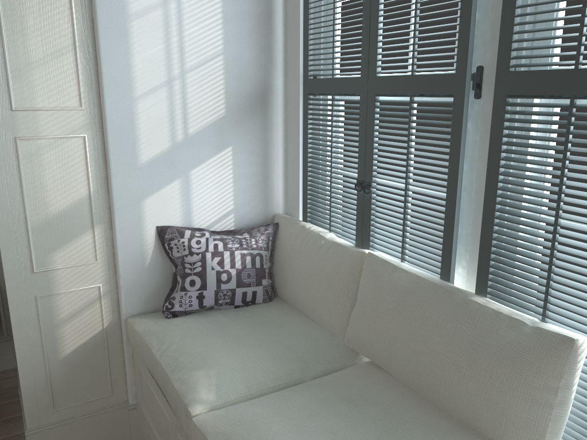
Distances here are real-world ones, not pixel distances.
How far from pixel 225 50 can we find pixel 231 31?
8 cm

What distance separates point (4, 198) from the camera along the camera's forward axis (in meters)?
1.84

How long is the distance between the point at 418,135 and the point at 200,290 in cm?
105

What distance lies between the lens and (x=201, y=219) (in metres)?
2.21

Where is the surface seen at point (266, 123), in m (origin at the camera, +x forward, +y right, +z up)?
(2.28, -0.12, 0.43)

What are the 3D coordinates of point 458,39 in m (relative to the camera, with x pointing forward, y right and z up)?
(1.41, 0.46, 0.50)

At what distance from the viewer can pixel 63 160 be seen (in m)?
1.92

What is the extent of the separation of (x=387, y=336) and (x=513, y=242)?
49 cm

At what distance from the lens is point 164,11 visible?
6.40 feet

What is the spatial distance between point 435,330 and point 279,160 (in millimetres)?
1169

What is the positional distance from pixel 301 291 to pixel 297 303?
3.0 inches

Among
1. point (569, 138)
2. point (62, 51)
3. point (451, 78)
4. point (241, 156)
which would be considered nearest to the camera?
point (569, 138)

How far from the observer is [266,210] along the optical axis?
2.37 metres

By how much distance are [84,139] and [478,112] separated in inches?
55.5

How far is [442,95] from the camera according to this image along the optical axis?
4.91ft

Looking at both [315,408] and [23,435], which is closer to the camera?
[315,408]

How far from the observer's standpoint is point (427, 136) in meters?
1.57

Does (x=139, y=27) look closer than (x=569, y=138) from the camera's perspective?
No

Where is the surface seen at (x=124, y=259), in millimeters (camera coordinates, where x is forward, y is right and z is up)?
(2077, -692, -160)

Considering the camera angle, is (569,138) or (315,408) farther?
(315,408)

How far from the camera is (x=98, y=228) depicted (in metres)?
2.03

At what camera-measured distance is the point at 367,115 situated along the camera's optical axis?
5.91 ft

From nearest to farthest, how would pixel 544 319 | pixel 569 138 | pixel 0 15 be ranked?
pixel 569 138, pixel 544 319, pixel 0 15
